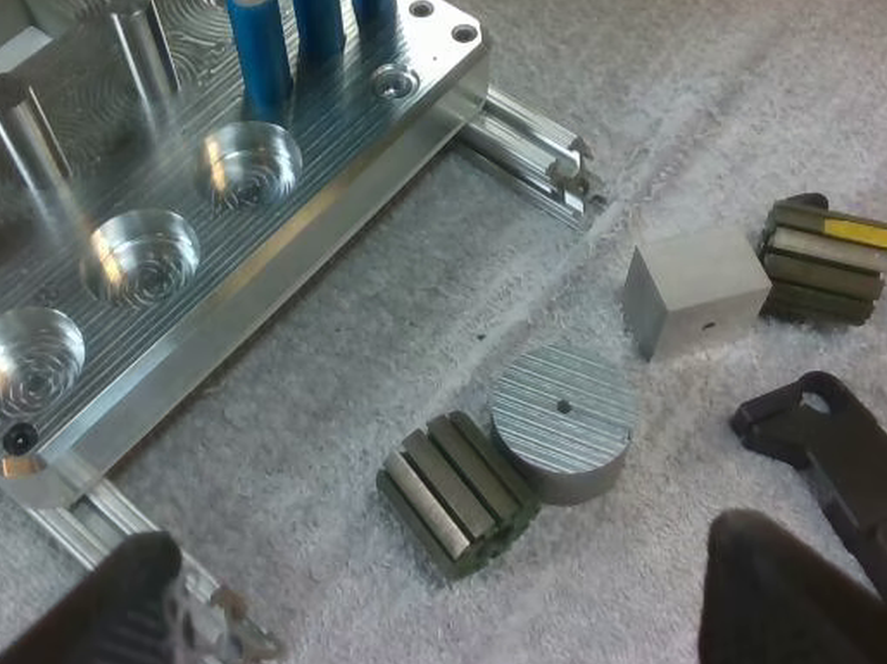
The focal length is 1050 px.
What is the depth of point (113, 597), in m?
0.087
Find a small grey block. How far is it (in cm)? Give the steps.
Pixel: (696, 288)
Edges: (624, 307), (763, 272)
Size in pixels = sqrt((763 - 624)^2 + (307 - 272)^2) = 143 px
Physical size ≈ 5.1 cm
Depth = focal length * physical size / size in pixels = 1050 * 5.1 / 143 = 37.4 cm
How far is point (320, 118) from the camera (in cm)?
38.1
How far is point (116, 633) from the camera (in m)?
0.086
